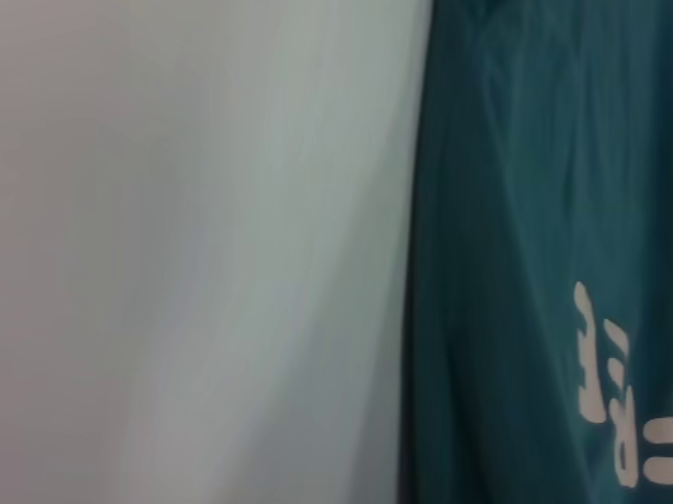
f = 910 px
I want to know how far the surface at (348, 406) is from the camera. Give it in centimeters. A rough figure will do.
20cm
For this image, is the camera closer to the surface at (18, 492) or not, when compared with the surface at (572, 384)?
yes
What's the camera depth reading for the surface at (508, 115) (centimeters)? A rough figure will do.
25cm
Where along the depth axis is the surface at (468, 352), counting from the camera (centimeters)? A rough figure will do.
21cm
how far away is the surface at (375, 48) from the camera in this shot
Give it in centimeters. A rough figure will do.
22cm
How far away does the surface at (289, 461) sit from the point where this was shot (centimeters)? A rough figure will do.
18cm
